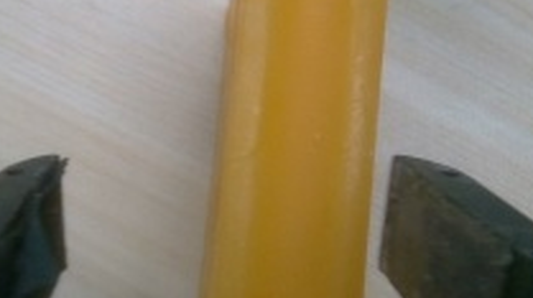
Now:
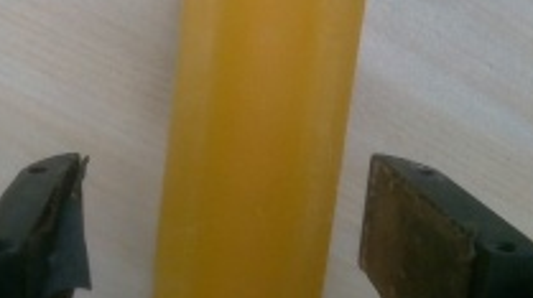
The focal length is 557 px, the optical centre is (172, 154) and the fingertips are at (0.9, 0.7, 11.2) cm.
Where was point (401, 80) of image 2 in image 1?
[417, 99]
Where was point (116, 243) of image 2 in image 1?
[164, 251]
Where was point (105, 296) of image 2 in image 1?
out of view
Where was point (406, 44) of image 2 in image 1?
[420, 70]
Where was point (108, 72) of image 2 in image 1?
[162, 96]
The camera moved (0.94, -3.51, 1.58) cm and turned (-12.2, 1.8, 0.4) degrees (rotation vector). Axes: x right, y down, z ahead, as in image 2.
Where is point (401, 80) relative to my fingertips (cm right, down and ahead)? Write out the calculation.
Same point in image 1: (417, 99)
Lens distortion: small
With the camera's turn undone = (417, 99) rotated by (12.2, -1.8, -0.4) degrees = (406, -25)
Disparity in y = -25 - 80 = -105 px
Pixels from centre = -25 - 154 = -179 px
Depth = (focal length * move down - pixels from centre * move ahead) / disparity = (557 * (-3.51) - (-179) * 1.58) / (-105) = (-1955.07 - (-282.82)) / (-105) = -1672.25 / (-105) = 15.9 cm
Right of the camera = (x - centre x) * depth / focal length = (401 - 172) * 15.9 / 557 = 6.5 cm
Down from the camera = (y - centre y) * depth / focal length = (80 - 154) * 15.9 / 557 = -2.1 cm
Offset = (right, down, depth) - fingertips = (6.5, -2.1, 15.9) - (0.9, 0.7, 11.2) = (5.6, -2.8, 4.7) cm
Between the fingers? no
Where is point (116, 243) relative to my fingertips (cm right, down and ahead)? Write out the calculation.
Same point in image 1: (164, 251)
Lens distortion: small
With the camera's turn undone = (164, 251) rotated by (12.2, -1.8, -0.4) degrees = (147, 132)
Disparity in y = 132 - 243 = -111 px
Pixels from centre = 132 - 154 = -22 px
Depth = (focal length * move down - pixels from centre * move ahead) / disparity = (557 * (-3.51) - (-22) * 1.58) / (-111) = (-1955.07 - (-34.76)) / (-111) = -1920.31 / (-111) = 17.3 cm
Right of the camera = (x - centre x) * depth / focal length = (116 - 172) * 17.3 / 557 = -1.7 cm
Down from the camera = (y - centre y) * depth / focal length = (243 - 154) * 17.3 / 557 = 2.8 cm
Offset = (right, down, depth) - fingertips = (-1.7, 2.8, 17.3) - (0.9, 0.7, 11.2) = (-2.6, 2.1, 6.1) cm
Between the fingers? no
